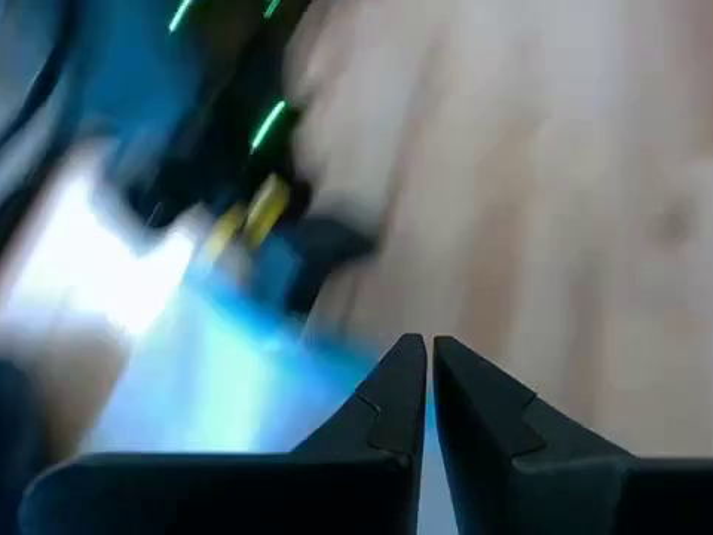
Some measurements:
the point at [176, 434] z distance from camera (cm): 33.0
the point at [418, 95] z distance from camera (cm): 38.0
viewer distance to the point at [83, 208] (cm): 52.6
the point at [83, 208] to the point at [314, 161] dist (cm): 28.6
